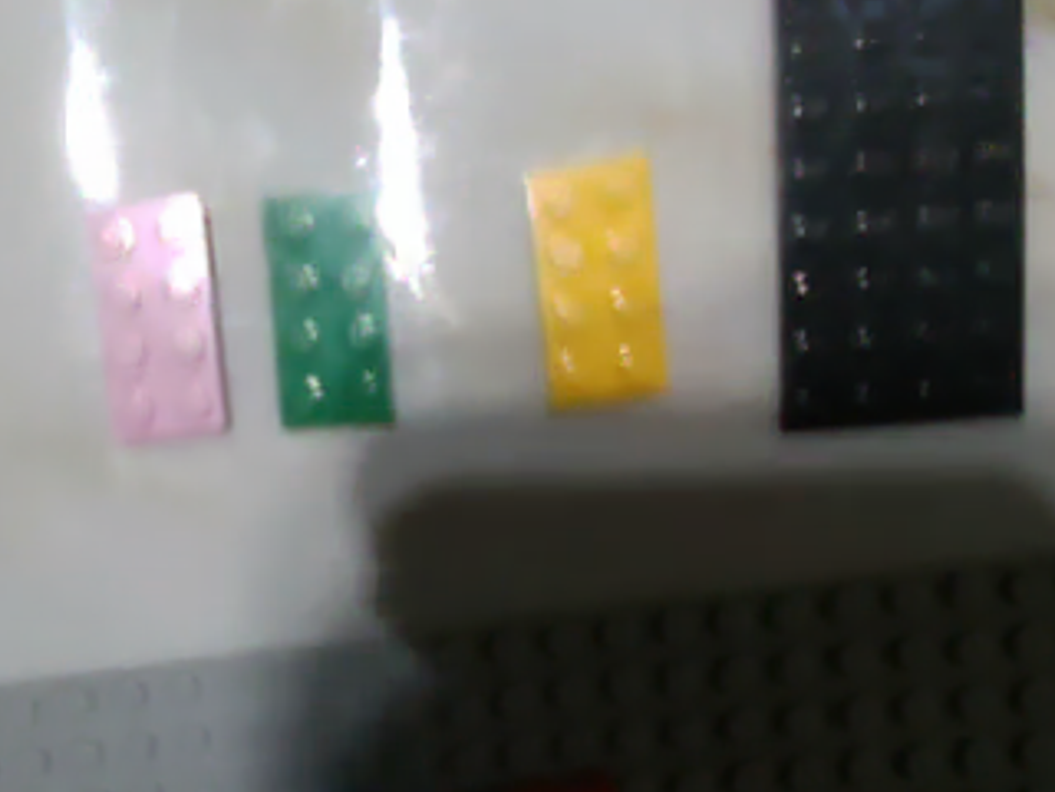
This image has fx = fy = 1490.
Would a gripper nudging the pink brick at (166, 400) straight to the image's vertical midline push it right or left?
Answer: Right
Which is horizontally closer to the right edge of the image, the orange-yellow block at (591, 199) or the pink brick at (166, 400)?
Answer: The orange-yellow block
